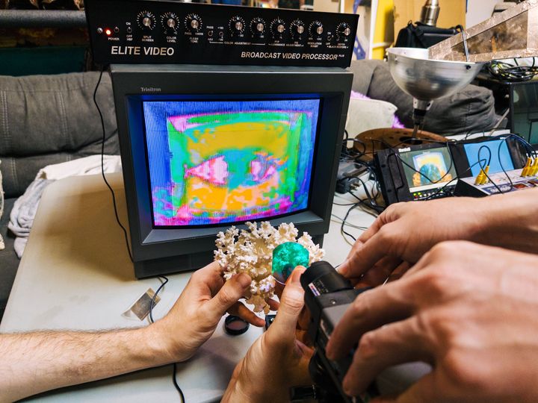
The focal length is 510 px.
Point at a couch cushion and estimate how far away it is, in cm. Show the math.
Position in the image: (442, 109)
Edges: (369, 88), (495, 119)
Size in the image = √((495 − 369)² + (119 − 88)²) = 130 px
Physical size ≈ 45.1 cm
Depth = focal length × physical size / size in the image = 510 × 45.1 / 130 = 176.9 cm
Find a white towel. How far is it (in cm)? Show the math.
Position in the image: (42, 182)
Edges: (7, 227), (118, 155)
Size in the image = √((118 − 7)² + (227 − 155)²) = 132 px
Physical size ≈ 34.7 cm
Depth = focal length × physical size / size in the image = 510 × 34.7 / 132 = 134.1 cm
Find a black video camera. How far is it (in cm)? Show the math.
Position in the image: (323, 324)
Edges: (323, 261), (333, 400)
Size in the image = √((333 − 323)² + (400 − 261)²) = 139 px
Physical size ≈ 13.5 cm
Depth = focal length × physical size / size in the image = 510 × 13.5 / 139 = 49.5 cm
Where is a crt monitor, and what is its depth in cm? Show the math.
Position in the image: (223, 154)
Edges: (125, 190), (347, 110)
Size in the image = √((347 − 125)² + (190 − 110)²) = 236 px
Physical size ≈ 34.4 cm
Depth = focal length × physical size / size in the image = 510 × 34.4 / 236 = 74.3 cm
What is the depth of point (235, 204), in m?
0.784
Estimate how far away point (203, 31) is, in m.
0.677
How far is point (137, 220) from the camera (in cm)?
71.5
